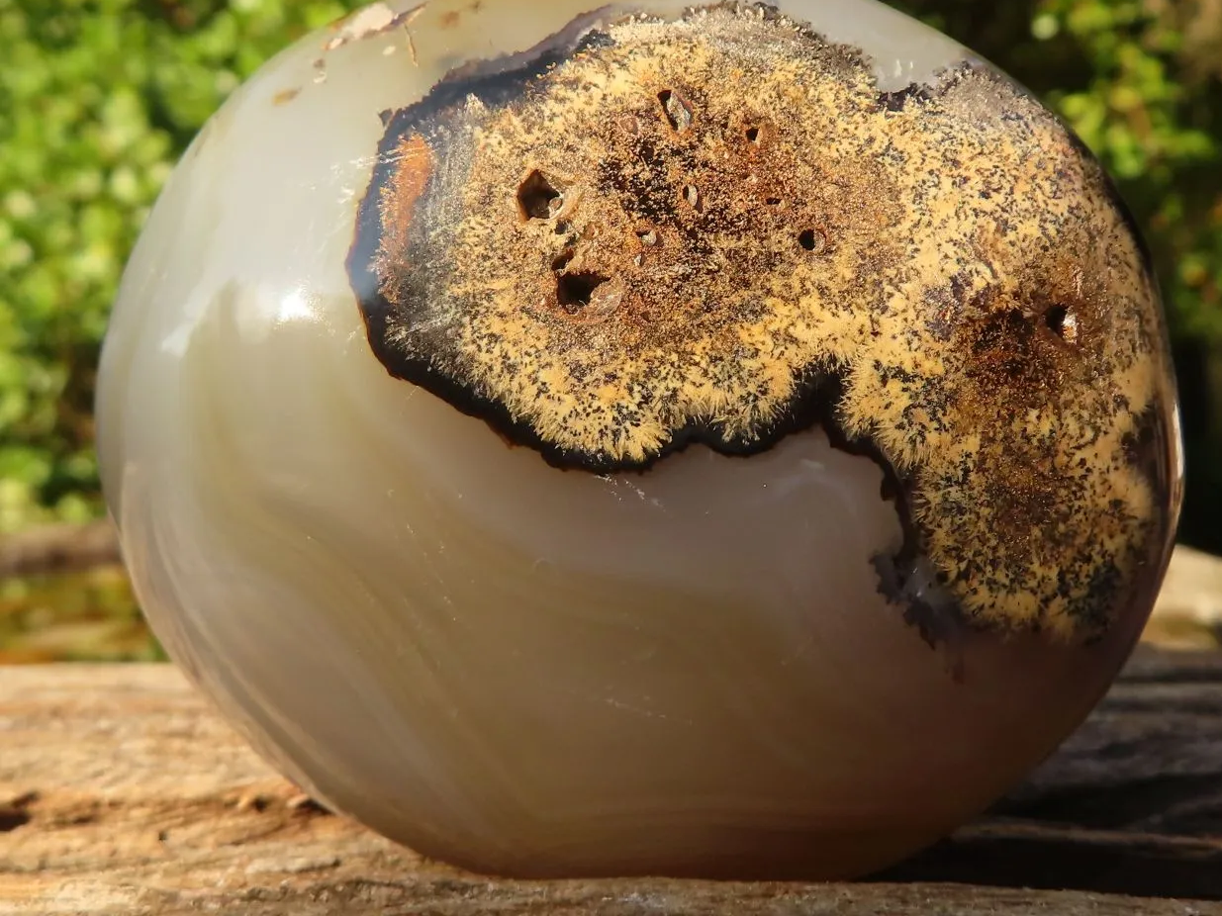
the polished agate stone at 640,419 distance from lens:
0.124m
